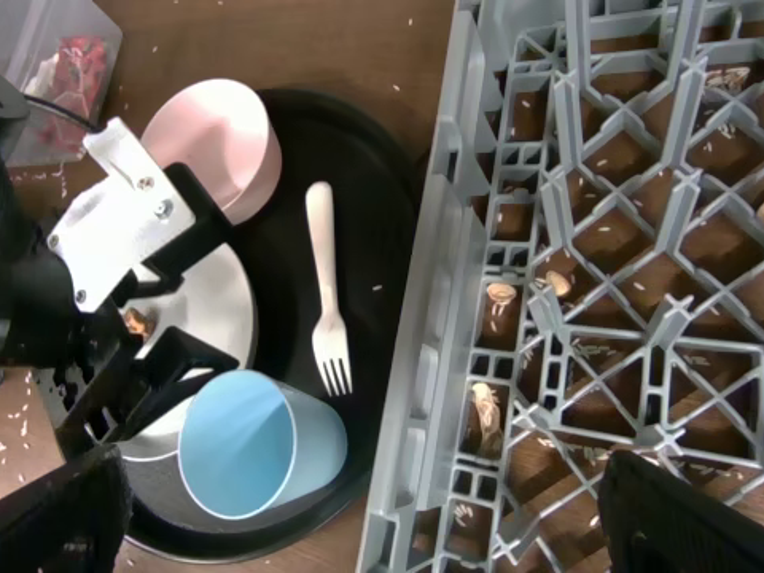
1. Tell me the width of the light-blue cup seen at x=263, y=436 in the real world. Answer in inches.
3.6 in.
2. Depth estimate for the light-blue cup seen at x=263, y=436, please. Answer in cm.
34.1 cm.
